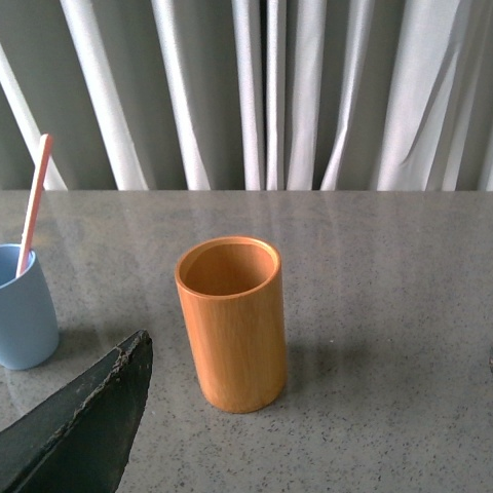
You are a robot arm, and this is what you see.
**Question:** Please say if the holder at pixel (232, 320) is on the left or right of the tool.
**Answer:** Left.

**Question:** How much left-right adjustment before the fingers are lined up with the blue cup at pixel (9, 305)? Report lengths in cm.
**Answer:** 24.4cm left.

**Question:** 40cm forward along the gripper axis — would that still leave it short of the blue cup at pixel (9, 305)?
**Answer:** Nope.

**Question:** How much does the wrist need to advance for the fingertips to be even with the holder at pixel (232, 320)? Report lengths in cm.
**Answer:** 14.9cm.

